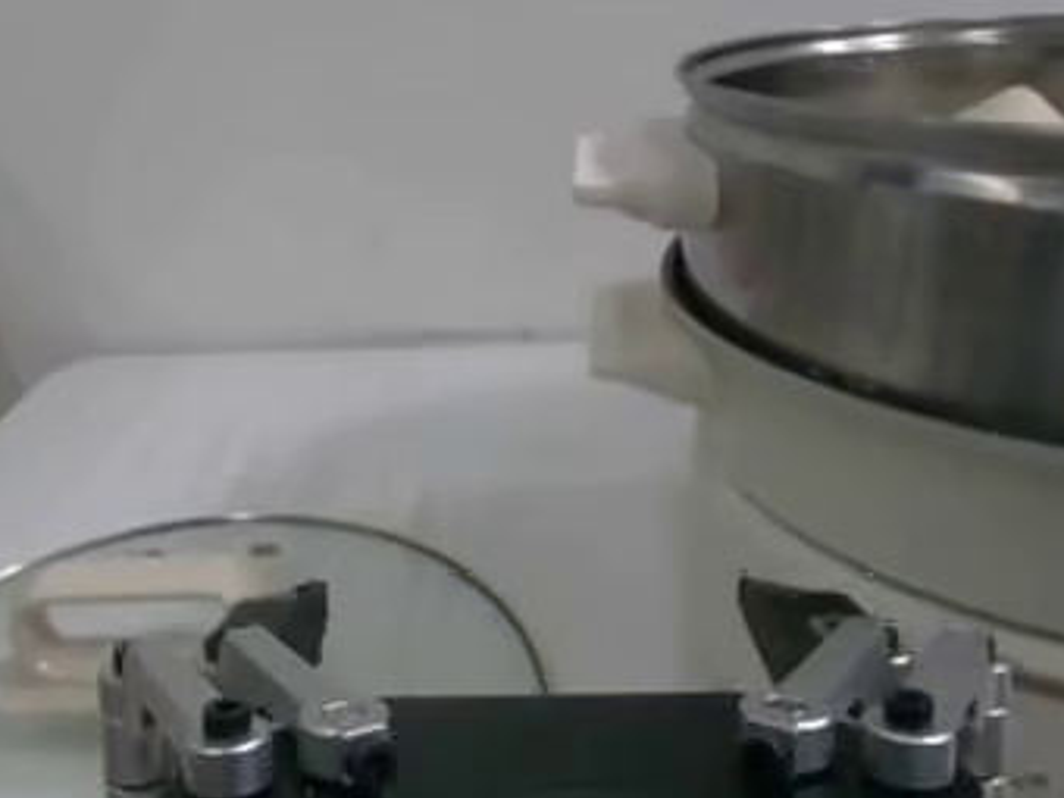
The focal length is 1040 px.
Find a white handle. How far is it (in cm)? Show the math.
Position in the image: (643, 173)
Endpoints: (574, 175), (715, 175)
Apparent size = 715 − 574 = 141 px
Real size ≈ 4.5 cm
Distance = focal length × real size / apparent size = 1040 × 4.5 / 141 = 33.2 cm
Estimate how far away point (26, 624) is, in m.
0.357
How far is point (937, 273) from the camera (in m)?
0.246
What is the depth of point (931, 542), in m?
0.271
